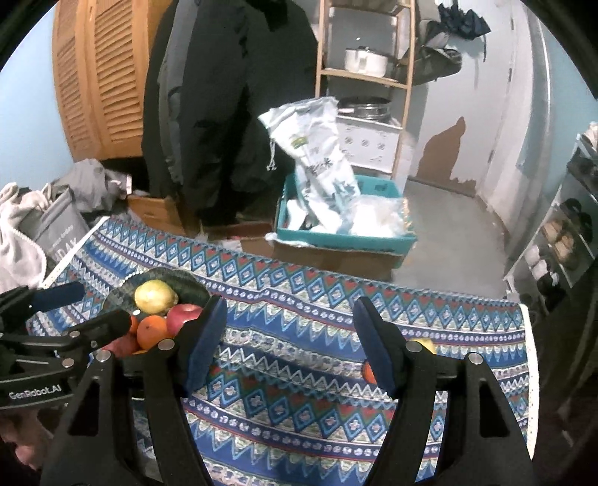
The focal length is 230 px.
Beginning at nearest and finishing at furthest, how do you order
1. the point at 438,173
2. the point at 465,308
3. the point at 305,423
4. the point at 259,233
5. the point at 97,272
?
the point at 305,423, the point at 465,308, the point at 97,272, the point at 259,233, the point at 438,173

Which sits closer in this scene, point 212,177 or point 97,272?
point 97,272

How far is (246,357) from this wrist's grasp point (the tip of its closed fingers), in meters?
0.211

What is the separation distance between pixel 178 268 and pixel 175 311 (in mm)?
155

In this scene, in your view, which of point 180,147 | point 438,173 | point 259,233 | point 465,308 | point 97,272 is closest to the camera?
point 465,308

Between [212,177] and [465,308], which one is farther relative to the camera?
[212,177]

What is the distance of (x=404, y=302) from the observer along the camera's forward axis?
0.358 metres

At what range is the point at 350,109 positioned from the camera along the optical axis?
27.25 inches

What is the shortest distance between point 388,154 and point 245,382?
0.722 metres

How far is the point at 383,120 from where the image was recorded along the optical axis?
689mm

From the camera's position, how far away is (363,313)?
99mm

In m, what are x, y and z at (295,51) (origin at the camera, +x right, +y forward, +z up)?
(0.021, 0.547, 0.604)

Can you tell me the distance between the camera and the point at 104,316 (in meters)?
0.102

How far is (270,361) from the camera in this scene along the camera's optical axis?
11.39 inches

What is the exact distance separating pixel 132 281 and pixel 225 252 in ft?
0.656

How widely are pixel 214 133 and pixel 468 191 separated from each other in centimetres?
183.8

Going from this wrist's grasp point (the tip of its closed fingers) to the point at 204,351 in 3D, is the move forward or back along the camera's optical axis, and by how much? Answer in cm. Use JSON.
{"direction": "back", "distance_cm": 5.0}

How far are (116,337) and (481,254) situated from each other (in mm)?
1463

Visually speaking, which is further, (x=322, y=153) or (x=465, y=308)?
(x=322, y=153)

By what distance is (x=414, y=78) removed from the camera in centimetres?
56.4

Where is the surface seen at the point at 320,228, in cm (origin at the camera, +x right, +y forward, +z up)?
(8.0, 57.9, 3.3)

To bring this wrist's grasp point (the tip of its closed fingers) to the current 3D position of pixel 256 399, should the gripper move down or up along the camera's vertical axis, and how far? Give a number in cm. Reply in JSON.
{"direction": "down", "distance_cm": 17.0}

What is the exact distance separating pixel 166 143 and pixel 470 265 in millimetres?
1392

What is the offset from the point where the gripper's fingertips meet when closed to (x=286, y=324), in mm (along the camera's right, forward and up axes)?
(-5, 205, -89)

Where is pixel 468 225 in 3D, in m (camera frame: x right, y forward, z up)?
(1.142, 1.138, 0.104)

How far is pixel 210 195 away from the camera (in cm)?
63.1

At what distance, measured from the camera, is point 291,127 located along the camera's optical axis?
485 millimetres
